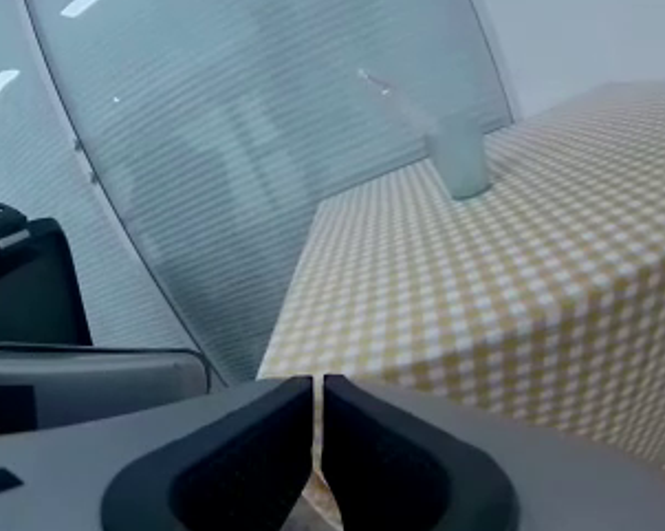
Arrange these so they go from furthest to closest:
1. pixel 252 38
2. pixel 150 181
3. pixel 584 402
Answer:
pixel 150 181 → pixel 252 38 → pixel 584 402

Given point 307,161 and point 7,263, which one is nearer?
point 7,263

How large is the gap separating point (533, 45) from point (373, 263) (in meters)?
0.692

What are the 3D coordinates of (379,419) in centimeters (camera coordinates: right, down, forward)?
(1.1, 3.7, 7.9)

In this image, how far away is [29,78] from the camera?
0.661 m

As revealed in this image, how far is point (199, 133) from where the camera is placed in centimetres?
75.1

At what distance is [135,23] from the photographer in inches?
24.49

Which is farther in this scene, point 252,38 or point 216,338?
point 216,338

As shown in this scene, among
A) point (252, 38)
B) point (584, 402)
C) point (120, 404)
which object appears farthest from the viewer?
point (252, 38)

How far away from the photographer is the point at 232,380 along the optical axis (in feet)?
3.664

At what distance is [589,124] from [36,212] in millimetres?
1461

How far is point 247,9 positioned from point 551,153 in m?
0.703

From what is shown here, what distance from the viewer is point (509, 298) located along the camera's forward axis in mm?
234

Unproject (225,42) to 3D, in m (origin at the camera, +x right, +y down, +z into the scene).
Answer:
(-0.252, -0.519, 0.651)

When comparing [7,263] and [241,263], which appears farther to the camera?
[241,263]

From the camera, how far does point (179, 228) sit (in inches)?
34.19

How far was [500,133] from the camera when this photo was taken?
2.160 ft

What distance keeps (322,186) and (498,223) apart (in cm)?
53.5

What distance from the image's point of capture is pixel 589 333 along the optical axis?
0.212 m

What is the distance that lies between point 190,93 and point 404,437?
863 millimetres

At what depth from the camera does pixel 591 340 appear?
0.704 feet

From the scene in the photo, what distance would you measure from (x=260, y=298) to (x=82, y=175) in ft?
2.092

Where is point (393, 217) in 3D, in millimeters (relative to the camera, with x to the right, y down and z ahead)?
(91, -71, 488)
